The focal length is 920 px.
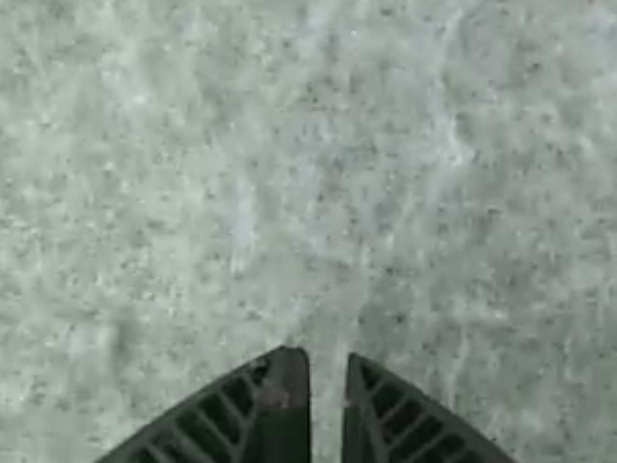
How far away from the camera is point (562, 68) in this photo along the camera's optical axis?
139mm

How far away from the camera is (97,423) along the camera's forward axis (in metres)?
0.14

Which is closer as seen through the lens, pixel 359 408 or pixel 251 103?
pixel 359 408

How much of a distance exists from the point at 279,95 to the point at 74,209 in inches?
1.43

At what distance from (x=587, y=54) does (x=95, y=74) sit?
7.6cm

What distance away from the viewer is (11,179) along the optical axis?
0.483 ft

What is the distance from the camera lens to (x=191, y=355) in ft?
0.46

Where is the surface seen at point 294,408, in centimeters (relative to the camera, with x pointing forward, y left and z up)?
(11.8, 0.2, -2.3)

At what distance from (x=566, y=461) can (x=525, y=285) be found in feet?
0.09

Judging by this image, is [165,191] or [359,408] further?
[165,191]

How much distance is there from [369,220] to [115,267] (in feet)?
0.13

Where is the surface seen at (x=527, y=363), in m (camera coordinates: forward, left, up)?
(0.136, -0.033, -0.020)

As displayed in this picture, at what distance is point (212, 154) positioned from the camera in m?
0.14

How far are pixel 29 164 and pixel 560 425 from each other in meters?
0.09

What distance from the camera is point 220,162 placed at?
144 mm

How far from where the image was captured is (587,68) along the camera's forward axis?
0.455ft

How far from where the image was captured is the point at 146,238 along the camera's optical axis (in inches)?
5.67

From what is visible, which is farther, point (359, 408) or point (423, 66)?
point (423, 66)

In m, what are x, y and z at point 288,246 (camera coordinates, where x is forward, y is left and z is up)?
(0.141, 0.003, -0.002)

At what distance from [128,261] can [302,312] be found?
2.8 cm

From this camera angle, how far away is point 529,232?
0.451ft
